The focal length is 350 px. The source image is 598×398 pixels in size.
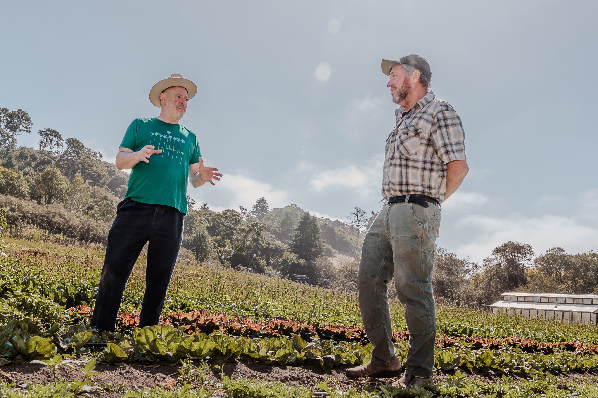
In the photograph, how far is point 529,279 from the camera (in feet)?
79.0

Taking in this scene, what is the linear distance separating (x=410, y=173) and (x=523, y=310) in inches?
647

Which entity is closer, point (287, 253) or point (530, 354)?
point (530, 354)

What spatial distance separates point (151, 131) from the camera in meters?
2.84

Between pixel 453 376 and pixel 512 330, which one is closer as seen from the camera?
pixel 453 376

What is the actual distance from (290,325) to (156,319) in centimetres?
156

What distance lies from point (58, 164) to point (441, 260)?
62.2 metres

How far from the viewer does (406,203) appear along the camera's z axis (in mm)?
2221

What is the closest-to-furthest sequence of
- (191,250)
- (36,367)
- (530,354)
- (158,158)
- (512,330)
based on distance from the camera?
1. (36,367)
2. (158,158)
3. (530,354)
4. (512,330)
5. (191,250)

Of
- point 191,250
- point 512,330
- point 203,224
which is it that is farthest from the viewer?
point 203,224

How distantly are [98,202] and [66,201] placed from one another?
6263 mm

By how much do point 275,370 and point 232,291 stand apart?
559 cm

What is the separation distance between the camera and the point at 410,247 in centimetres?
213

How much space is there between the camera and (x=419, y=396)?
187 centimetres

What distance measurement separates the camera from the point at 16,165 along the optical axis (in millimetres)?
47688

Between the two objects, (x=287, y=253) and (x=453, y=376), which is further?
(x=287, y=253)

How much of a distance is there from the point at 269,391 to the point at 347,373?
3.17 feet

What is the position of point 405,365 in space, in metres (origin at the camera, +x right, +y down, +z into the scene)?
(0.78, 1.23, 2.56)

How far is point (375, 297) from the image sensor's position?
235 centimetres

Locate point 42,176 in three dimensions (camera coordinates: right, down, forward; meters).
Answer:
(-24.41, -2.13, 33.22)

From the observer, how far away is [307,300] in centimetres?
837

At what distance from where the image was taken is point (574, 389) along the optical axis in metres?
2.67

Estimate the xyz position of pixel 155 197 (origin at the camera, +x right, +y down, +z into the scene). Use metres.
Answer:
(-1.08, -0.01, 2.63)
